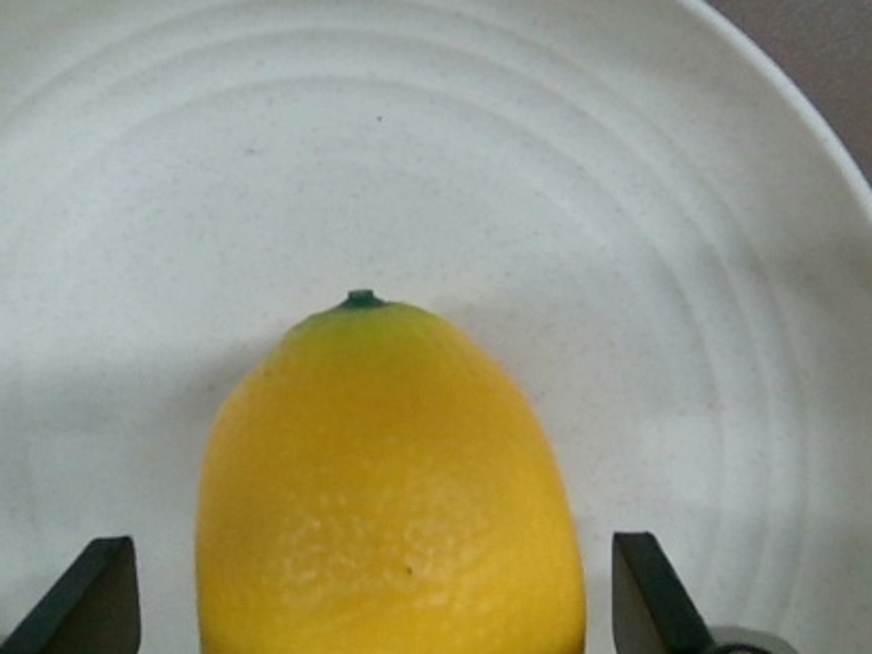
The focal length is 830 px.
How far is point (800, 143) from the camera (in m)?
0.14
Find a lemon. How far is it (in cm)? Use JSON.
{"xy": [393, 589], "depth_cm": 10.9}
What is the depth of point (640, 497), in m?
0.16
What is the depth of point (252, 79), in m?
0.16
